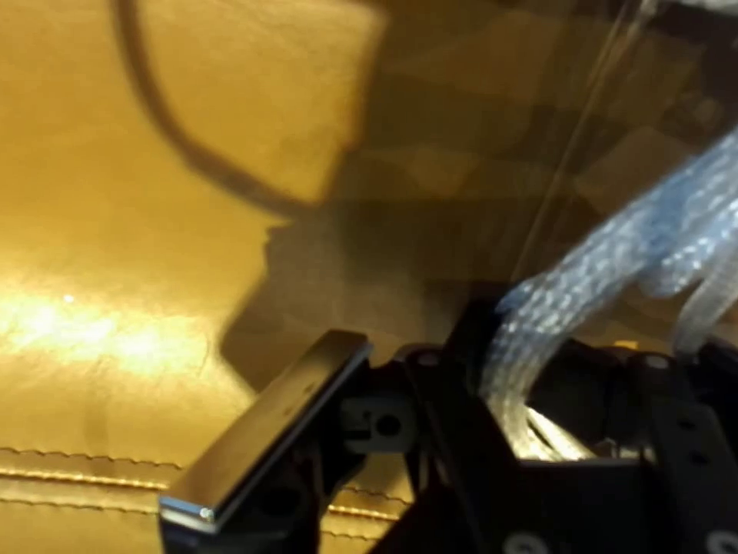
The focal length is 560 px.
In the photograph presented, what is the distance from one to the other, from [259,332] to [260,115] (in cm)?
5.9

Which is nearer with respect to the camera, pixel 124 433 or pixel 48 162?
pixel 48 162

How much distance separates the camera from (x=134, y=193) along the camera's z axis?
0.451 feet

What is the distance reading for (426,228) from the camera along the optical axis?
5.69 inches

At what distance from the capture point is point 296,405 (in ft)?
0.353

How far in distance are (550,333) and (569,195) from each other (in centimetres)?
3.6

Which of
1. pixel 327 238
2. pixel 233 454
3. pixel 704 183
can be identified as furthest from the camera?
pixel 327 238

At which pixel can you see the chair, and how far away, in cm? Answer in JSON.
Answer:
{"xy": [40, 177], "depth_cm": 13.6}

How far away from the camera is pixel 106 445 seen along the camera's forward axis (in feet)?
0.530

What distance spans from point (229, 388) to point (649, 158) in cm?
12.8

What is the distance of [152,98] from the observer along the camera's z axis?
126 mm

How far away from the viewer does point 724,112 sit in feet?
0.446

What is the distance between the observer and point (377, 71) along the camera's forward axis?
12.6cm

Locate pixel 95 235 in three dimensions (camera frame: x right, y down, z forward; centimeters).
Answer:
(-6.7, -1.0, 14.2)

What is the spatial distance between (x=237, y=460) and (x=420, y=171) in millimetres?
79

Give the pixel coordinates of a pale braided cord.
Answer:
(659, 223)

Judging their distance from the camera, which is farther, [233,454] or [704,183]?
[704,183]

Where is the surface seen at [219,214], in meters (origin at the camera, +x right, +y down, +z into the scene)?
(-0.037, -0.015, 0.140)

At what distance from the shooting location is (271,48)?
12.1 cm
